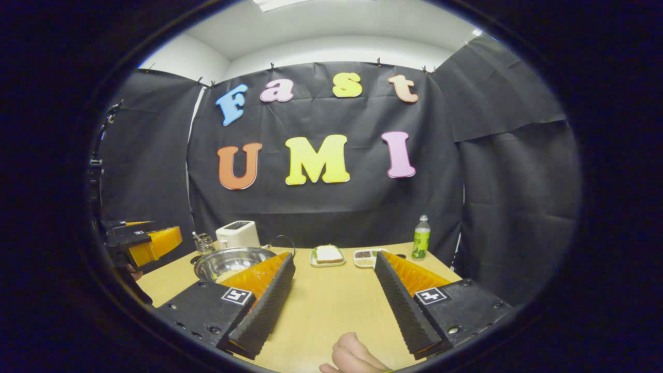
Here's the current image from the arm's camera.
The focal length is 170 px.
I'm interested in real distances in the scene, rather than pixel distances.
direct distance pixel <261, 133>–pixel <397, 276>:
105 cm
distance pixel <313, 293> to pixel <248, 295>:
47 cm
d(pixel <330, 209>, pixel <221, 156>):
78 cm
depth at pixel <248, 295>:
6 cm
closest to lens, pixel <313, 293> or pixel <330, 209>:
pixel <313, 293>
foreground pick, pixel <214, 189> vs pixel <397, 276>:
pixel <397, 276>
